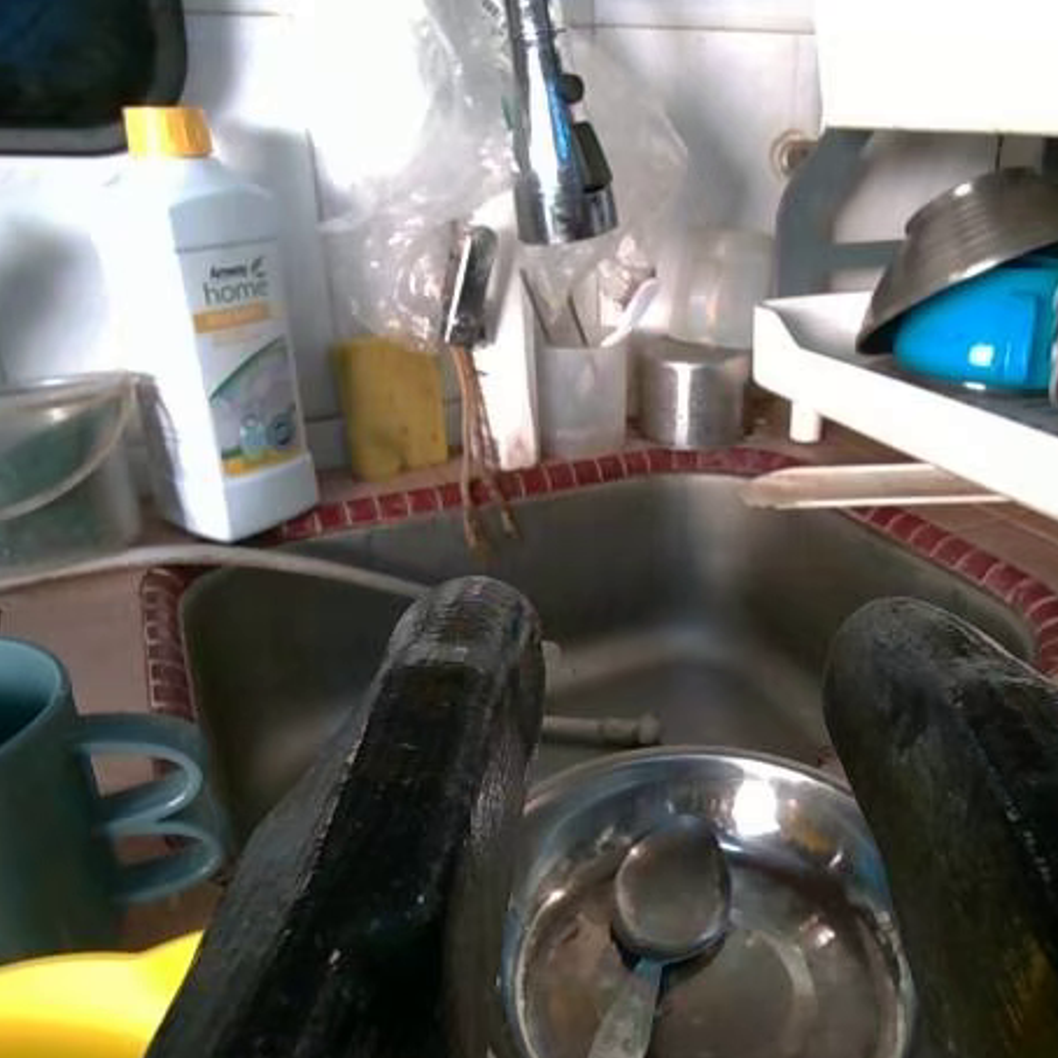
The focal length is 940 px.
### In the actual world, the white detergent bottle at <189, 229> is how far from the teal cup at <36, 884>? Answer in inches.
About 14.3 in.

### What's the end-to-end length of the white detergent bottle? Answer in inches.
I'd say 9.0 in.

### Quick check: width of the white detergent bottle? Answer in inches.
3.5 in, roughly.

